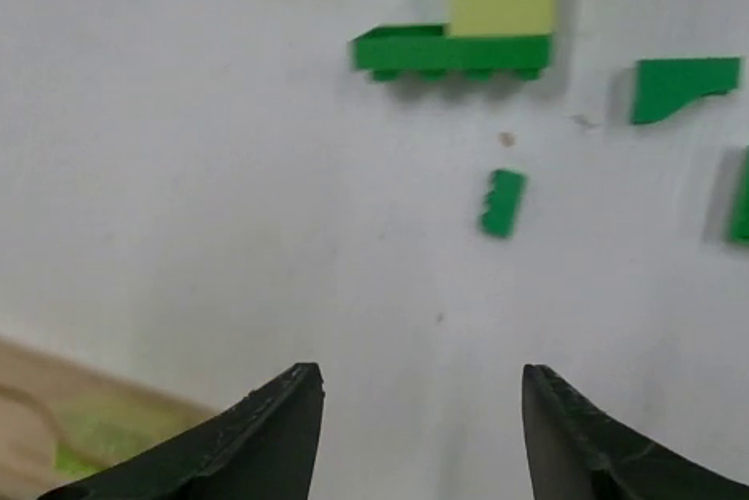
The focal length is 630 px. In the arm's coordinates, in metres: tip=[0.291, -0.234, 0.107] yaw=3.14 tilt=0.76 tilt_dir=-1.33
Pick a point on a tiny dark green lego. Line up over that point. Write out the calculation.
Tiny dark green lego: at (670, 83)
Where the gripper would land: (481, 313)
Offset right in the picture ≈ 0.063 m
Offset up in the picture ≈ 0.077 m
Picture right, in the arm's axes = (cos(yaw), sin(yaw)) = (cos(3.14), sin(3.14)) = (-1.000, 0.002)
Picture up, in the arm's axes = (-sin(yaw), cos(yaw)) = (-0.002, -1.000)
Move = offset right · picture right + offset up · picture up = 0.063 · (-1.000, 0.002) + 0.077 · (-0.002, -1.000) = (-0.063, -0.077) m
New position = tip + move = (0.291, -0.234) + (-0.063, -0.077) = (0.228, -0.311) m
Length of the move = √((-0.063)² + (-0.077)²) = 0.099 m
Lined up before the move (within 0.02 m)? 0.099 ≥ 0.02, so no
